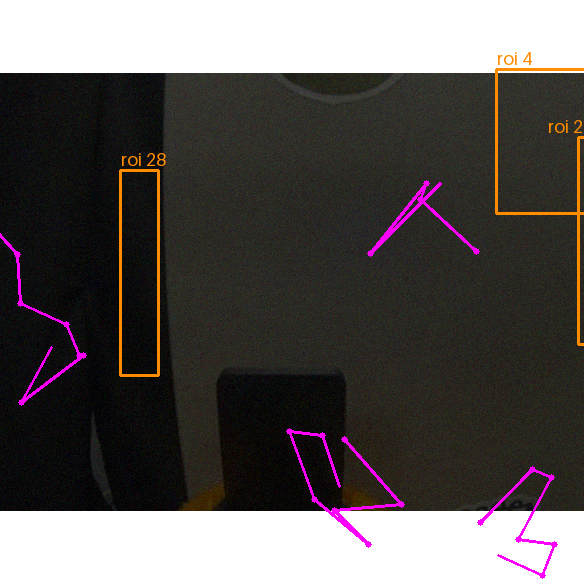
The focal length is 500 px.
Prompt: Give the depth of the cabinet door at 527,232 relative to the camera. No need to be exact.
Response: 12 centimeters

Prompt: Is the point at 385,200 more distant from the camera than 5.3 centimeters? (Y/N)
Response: Y

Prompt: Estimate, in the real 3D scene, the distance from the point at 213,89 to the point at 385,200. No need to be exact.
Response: 6 centimeters

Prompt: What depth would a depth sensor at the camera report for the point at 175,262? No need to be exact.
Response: 14 centimeters

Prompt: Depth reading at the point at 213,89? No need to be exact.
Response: 13 centimeters

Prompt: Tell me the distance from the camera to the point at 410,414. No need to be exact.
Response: 14 centimeters

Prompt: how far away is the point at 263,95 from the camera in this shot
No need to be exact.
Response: 13 centimeters

